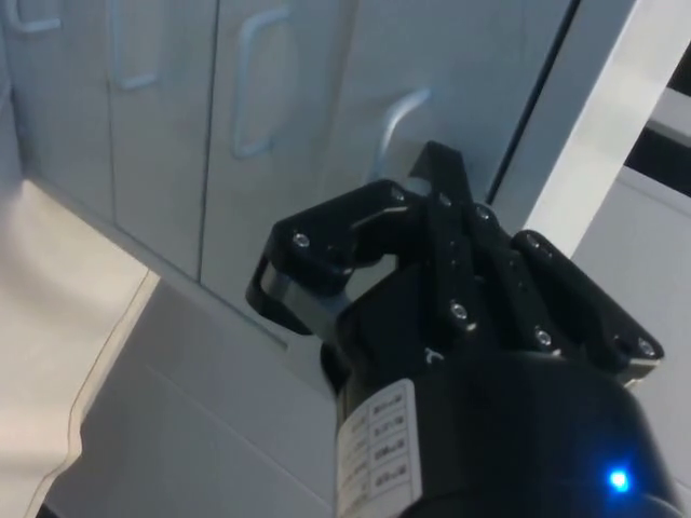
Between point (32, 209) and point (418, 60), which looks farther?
point (32, 209)

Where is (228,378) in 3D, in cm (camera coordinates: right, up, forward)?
(-23.9, -21.6, 131.4)

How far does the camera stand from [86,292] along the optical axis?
0.60 meters

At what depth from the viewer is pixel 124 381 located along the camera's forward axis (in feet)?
4.70

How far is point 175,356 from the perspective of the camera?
136.2 centimetres

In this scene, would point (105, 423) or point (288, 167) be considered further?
point (105, 423)

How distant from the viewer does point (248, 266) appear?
37.8cm

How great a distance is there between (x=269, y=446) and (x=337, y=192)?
107.0 cm

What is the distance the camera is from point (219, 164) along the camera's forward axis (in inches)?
13.83

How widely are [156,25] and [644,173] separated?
3.581 ft

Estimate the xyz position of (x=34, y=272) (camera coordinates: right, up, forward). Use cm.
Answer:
(-25.2, -0.2, 53.2)

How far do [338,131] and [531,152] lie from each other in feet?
0.29

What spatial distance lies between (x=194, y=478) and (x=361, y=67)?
128.0 cm

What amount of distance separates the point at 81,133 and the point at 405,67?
248 mm

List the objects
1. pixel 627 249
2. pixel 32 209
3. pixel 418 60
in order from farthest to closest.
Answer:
pixel 627 249
pixel 32 209
pixel 418 60

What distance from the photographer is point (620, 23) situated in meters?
0.20

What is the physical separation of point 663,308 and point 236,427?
32.33 inches

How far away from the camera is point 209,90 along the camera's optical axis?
32.8 centimetres

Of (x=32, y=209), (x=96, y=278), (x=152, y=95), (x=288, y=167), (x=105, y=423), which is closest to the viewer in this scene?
(x=288, y=167)

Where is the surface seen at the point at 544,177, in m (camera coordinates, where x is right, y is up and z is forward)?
(0.072, 0.034, 0.242)

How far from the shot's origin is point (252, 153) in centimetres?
32.8

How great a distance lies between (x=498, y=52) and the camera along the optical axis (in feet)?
0.76

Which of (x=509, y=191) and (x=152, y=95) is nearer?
(x=509, y=191)
